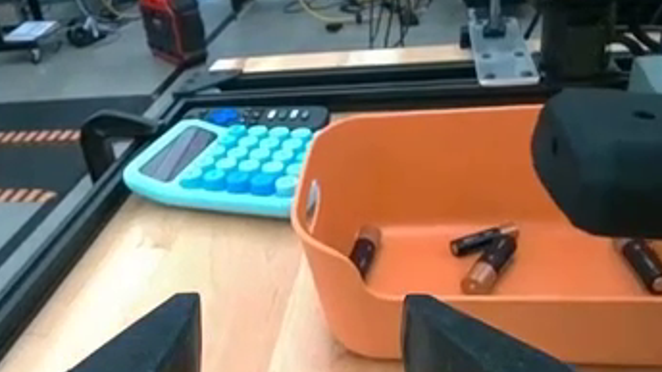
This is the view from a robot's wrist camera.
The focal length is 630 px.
<question>How far to the side of the end effector does the orange bin at (420, 174) lie?</question>
<answer>The left/right displacement of the orange bin at (420, 174) relative to the tool tip is 0.090 metres right.</answer>
<question>My fingers vs the small dark battery at (657, 278): how far apart, left to right?</question>
<answer>Laterally, the small dark battery at (657, 278) lies away from the gripper tips by 0.200 metres right.</answer>
<question>If the end effector travels 0.14 metres straight along where it's pointed, does it stop short of the orange bin at (420, 174)? Write 1 for yes and 0 for no.</question>
<answer>1</answer>
<question>What forward advance puts the fingertips level with the small dark battery at (657, 278)?</question>
<answer>For the fingertips to be even with the small dark battery at (657, 278), the arm must advance 0.198 metres.</answer>
